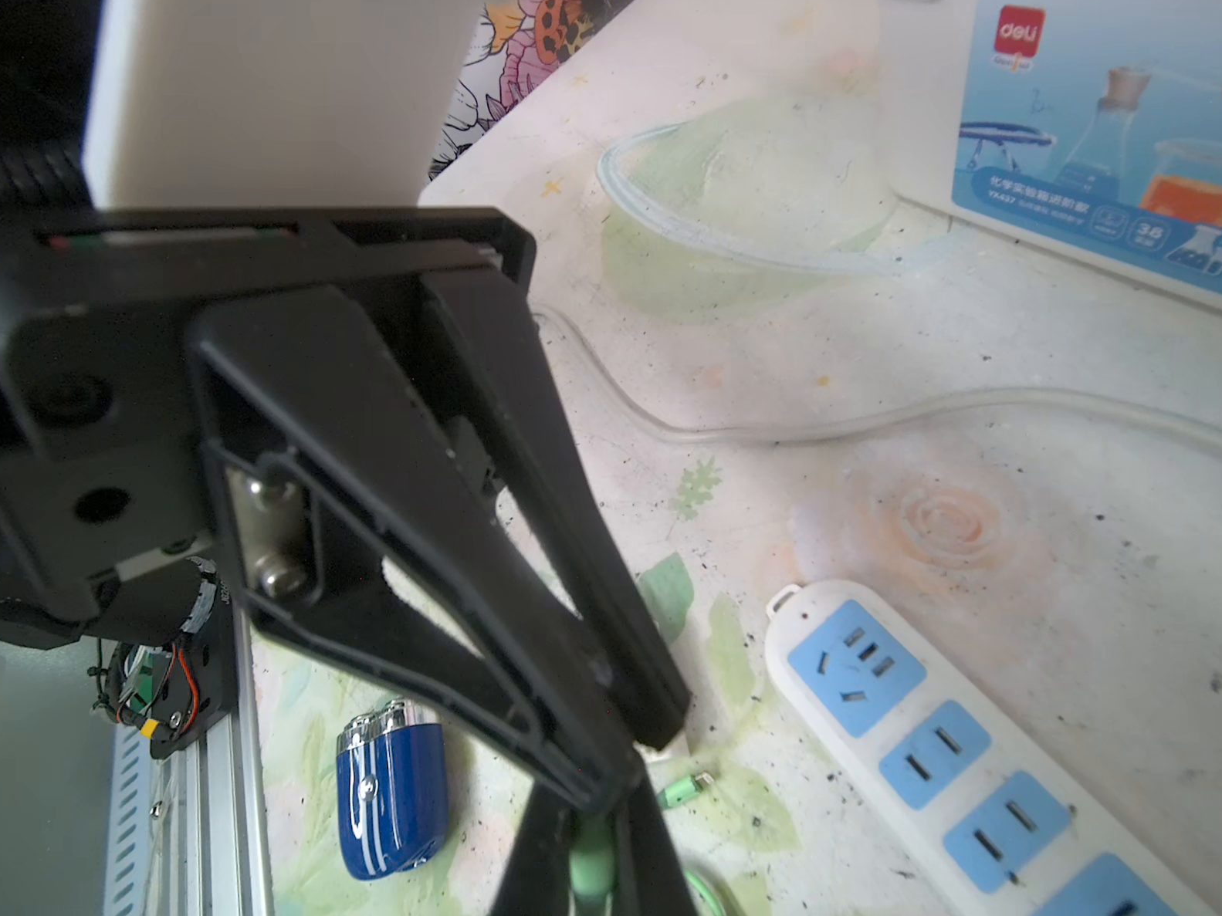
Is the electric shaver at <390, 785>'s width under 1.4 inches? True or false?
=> False
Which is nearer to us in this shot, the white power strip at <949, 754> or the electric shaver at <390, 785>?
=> The white power strip
